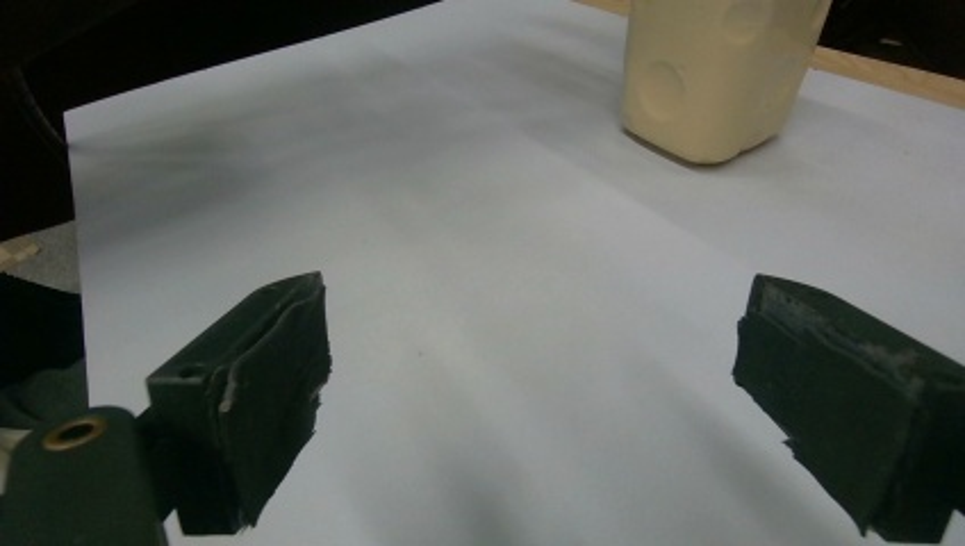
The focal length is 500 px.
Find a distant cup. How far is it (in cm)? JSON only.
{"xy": [711, 78], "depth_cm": 25.1}
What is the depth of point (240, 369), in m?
0.068
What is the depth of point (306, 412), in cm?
8.6
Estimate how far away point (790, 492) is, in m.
0.159
